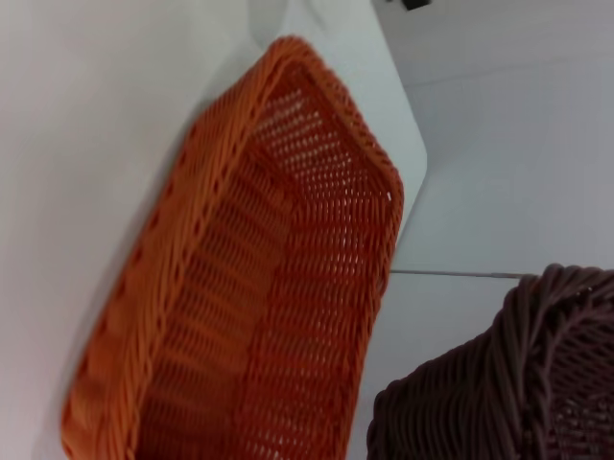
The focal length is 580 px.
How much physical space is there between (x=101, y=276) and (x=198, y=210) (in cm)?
8.9

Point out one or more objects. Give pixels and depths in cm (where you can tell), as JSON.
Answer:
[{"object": "brown basket", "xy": [517, 382]}, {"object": "orange basket", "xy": [270, 287], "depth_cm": 45.4}]

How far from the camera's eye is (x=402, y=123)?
2.192 feet

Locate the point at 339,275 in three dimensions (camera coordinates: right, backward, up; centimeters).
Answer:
(2.0, -45.7, -3.5)

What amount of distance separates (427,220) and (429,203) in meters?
0.026

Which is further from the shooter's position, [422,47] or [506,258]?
[422,47]

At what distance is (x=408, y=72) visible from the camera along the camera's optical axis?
828 millimetres

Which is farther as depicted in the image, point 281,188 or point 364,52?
point 364,52

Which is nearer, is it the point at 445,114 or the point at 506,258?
the point at 506,258

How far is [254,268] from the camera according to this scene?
1.428 ft

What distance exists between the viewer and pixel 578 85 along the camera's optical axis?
0.660 m

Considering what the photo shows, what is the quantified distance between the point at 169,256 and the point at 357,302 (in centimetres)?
19.5

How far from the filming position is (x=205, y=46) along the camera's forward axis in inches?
16.22

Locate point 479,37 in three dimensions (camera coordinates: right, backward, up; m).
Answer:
(0.222, -0.784, 0.259)

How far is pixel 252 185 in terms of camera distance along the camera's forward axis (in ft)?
1.426

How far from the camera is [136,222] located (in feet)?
1.184

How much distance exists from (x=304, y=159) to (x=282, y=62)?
115 mm

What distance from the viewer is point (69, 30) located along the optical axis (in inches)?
12.79
